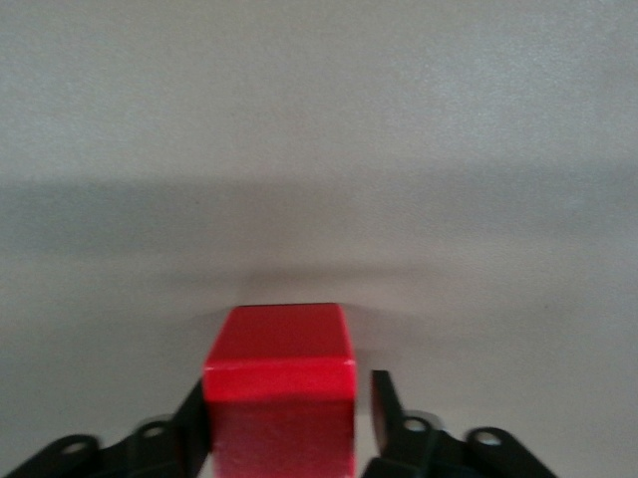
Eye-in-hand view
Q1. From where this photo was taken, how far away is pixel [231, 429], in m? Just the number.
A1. 0.124

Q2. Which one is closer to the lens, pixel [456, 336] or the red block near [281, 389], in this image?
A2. red block near [281, 389]

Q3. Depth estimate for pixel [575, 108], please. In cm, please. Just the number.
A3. 15.1

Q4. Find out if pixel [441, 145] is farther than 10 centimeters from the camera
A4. yes

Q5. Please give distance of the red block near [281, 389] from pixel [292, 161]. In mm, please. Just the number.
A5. 84

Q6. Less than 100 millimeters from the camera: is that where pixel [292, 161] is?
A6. no

